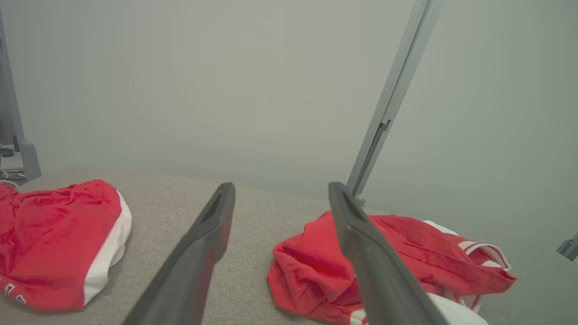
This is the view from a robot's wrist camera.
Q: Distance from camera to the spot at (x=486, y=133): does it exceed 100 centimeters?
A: no
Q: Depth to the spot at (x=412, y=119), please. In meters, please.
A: approximately 0.697 meters
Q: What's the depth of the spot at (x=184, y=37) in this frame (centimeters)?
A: approximately 56.6 centimeters
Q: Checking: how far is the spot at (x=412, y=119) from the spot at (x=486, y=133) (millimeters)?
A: approximately 249 millimeters
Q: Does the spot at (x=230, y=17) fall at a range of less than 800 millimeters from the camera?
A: yes
